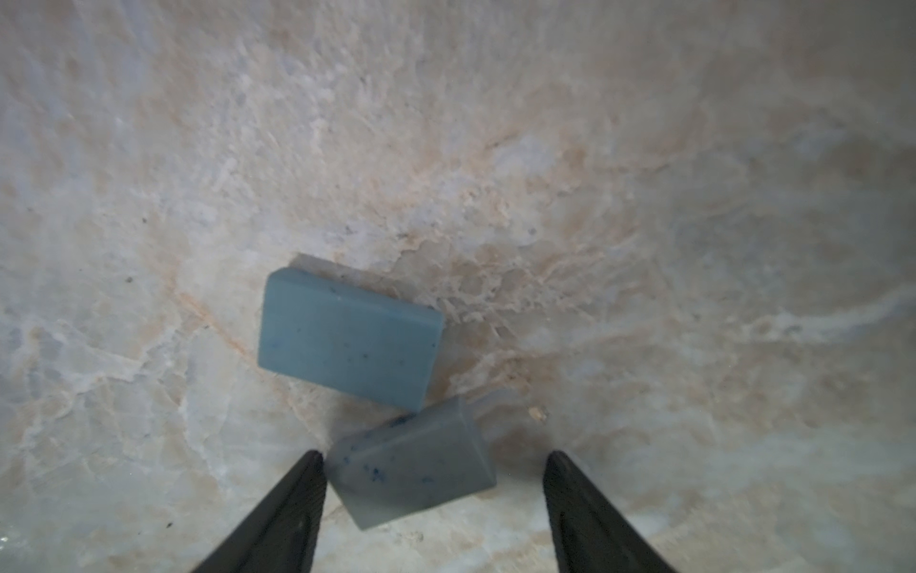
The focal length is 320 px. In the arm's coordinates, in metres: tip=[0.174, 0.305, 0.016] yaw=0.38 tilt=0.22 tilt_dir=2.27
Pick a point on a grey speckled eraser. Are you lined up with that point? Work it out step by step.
Grey speckled eraser: at (411, 472)
Where the gripper would land: (439, 470)
Gap right in the picture: about -0.008 m
Gap up in the picture: about 0.002 m
Picture right, in the arm's axes = (cos(yaw), sin(yaw)) = (cos(0.38), sin(0.38)) = (0.929, 0.371)
Picture up, in the arm's axes = (-sin(yaw), cos(yaw)) = (-0.371, 0.929)
Move = gap right * picture right + gap up * picture up = -0.008 * (0.929, 0.371) + 0.002 * (-0.371, 0.929) = (-0.008, -0.001) m
Target = tip + move = (0.174, 0.305) + (-0.008, -0.001) = (0.166, 0.304) m
Length of the move = sqrt((-0.008)^2 + (-0.001)^2) = 0.008 m
Lined up (within 0.02 m)? 0.008 < 0.02, so yes
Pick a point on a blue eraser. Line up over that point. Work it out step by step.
Blue eraser: at (346, 338)
Where the gripper would land: (439, 470)
Gap right in the picture: about -0.024 m
Gap up in the picture: about 0.041 m
Picture right, in the arm's axes = (cos(yaw), sin(yaw)) = (cos(0.38), sin(0.38)) = (0.929, 0.371)
Picture up, in the arm's axes = (-sin(yaw), cos(yaw)) = (-0.371, 0.929)
Move = gap right * picture right + gap up * picture up = -0.024 * (0.929, 0.371) + 0.041 * (-0.371, 0.929) = (-0.038, 0.029) m
Target = tip + move = (0.174, 0.305) + (-0.038, 0.029) = (0.136, 0.334) m
Length of the move = sqrt((-0.038)^2 + 0.029^2) = 0.048 m
Lined up before moving (within 0.02 m)? 0.048 >= 0.02, so no
